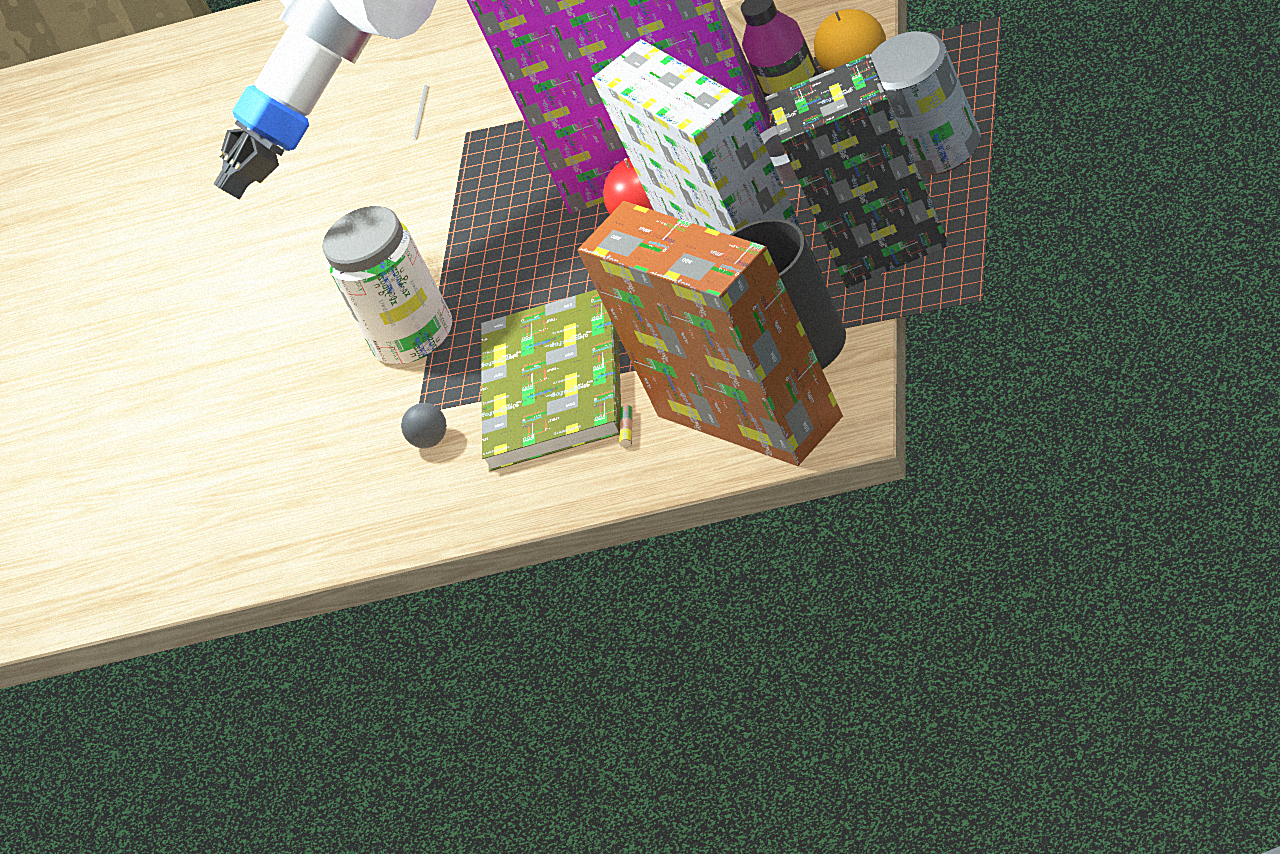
Input: What's the z-distance of the book at (x=549, y=380) from the camera in metres? Reply in plain English.
Output: It's 4.75 meters away.
Input: What's the distance from my viewpoint to the ball at (x=423, y=425) in metres? Reply in plain English.
Output: Maybe 4.74 meters.
Input: From this vantage point, how far off is the box at (x=711, y=332) in metres? Reply in plain English.
Output: Its depth is about 4.51 meters.
